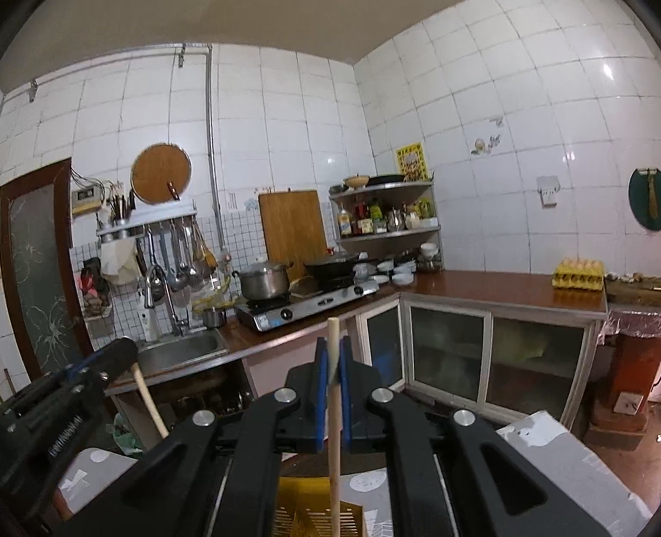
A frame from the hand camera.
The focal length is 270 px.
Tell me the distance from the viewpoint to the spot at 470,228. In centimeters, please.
157.6 cm
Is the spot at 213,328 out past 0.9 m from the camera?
yes
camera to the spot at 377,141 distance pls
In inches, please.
80.7 in
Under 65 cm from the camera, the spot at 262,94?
no
